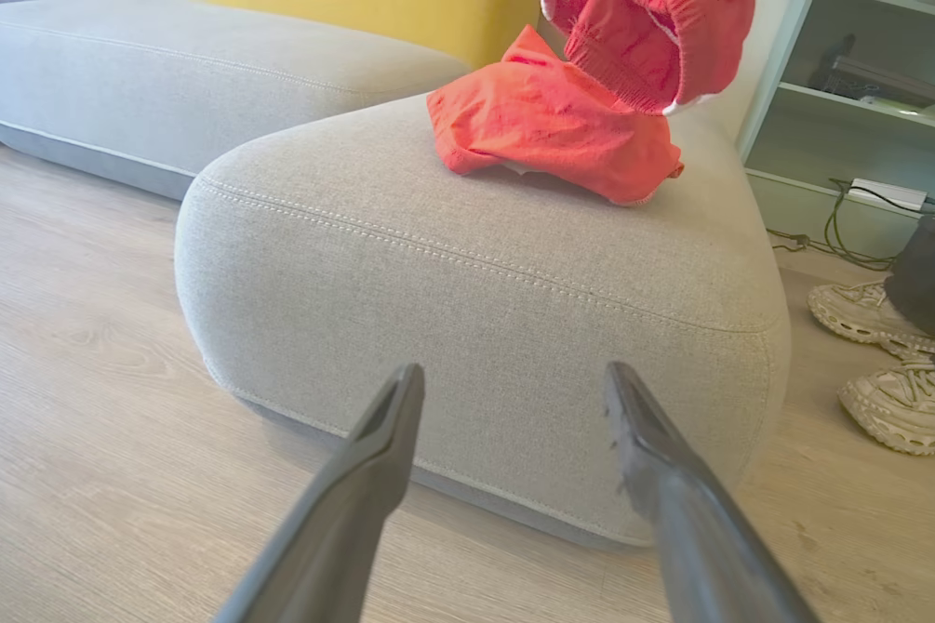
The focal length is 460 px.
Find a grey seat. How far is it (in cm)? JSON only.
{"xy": [492, 279], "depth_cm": 34.0}
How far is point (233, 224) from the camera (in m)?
0.39
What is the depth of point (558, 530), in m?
0.47
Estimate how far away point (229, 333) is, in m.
0.43
